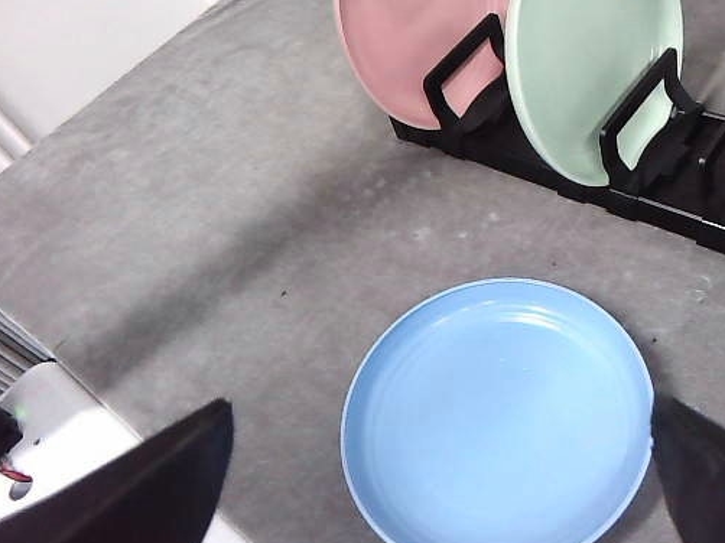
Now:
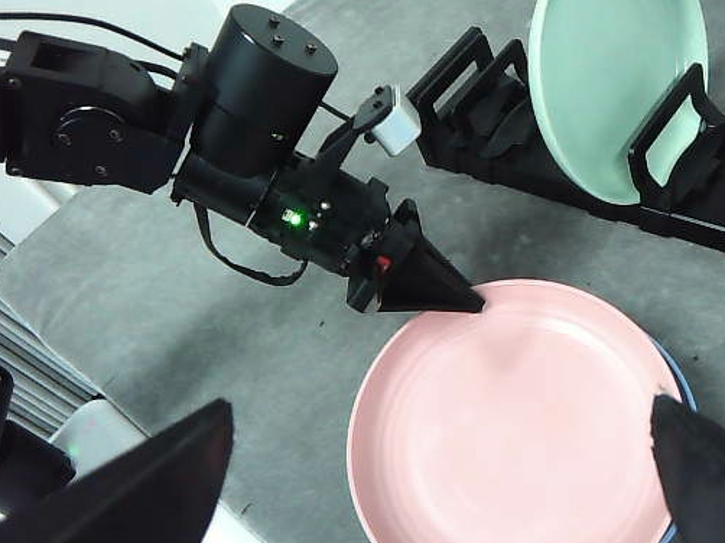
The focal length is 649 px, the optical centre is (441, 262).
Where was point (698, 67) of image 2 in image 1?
[672, 52]
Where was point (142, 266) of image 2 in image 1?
[98, 227]
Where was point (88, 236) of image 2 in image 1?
[42, 193]
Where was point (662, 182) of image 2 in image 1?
[631, 166]
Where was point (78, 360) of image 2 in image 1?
[28, 321]
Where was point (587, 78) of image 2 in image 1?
[562, 56]
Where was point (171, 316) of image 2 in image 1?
[126, 280]
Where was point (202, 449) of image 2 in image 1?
on the gripper
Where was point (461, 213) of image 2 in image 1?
[430, 187]
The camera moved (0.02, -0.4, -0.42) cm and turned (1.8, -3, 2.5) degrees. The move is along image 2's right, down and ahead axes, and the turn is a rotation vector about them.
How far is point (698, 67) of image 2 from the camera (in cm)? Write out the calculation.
In image 1: (672, 52)
Lens distortion: small
With the camera's turn undone = (672, 52) rotated by (-1.8, 3, -2.5) degrees = (699, 60)
Parallax in y = 60 − 67 = -7 px, too small to triangulate
Depth ≈ 50.1 cm
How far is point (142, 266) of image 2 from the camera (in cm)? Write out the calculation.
In image 1: (98, 227)
Lens distortion: small
With the camera's turn undone = (98, 227) rotated by (-1.8, 3, -2.5) degrees = (140, 262)
Parallax in y = 262 − 266 = -4 px, too small to triangulate
Depth ≈ 69.9 cm
